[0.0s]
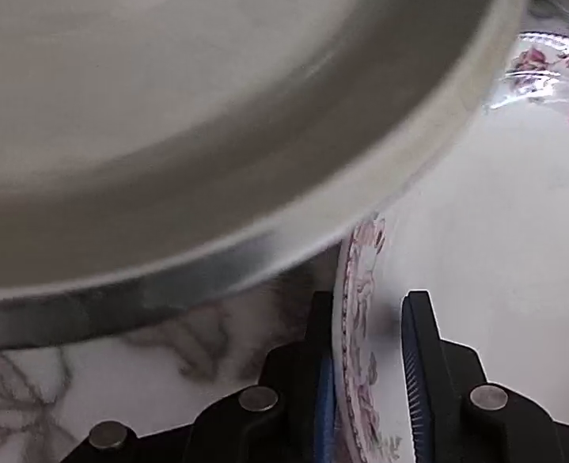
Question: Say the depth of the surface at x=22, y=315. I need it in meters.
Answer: 0.06 metres or so.

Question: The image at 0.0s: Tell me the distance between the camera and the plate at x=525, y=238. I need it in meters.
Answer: I'd say 0.14 metres.

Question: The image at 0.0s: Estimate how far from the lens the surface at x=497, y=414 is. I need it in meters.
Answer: About 0.07 metres.

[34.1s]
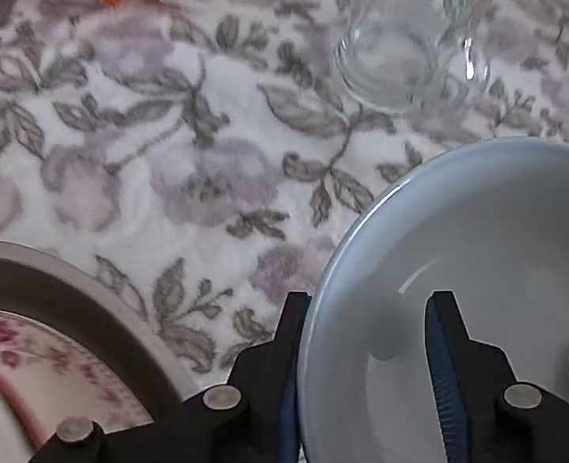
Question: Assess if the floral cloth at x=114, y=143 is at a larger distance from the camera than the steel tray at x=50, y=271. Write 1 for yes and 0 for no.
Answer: 1

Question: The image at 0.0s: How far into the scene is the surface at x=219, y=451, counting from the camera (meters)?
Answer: It's 0.07 metres away.

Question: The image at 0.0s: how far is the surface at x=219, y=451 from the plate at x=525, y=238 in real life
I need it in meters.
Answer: Just about 0.12 metres.

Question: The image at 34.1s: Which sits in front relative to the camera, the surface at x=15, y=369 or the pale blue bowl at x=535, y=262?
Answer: Looks like the pale blue bowl at x=535, y=262.

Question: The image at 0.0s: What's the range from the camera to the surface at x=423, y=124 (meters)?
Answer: 0.08 metres or so.

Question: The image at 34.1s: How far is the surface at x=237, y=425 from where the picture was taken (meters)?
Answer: I'd say 0.08 metres.

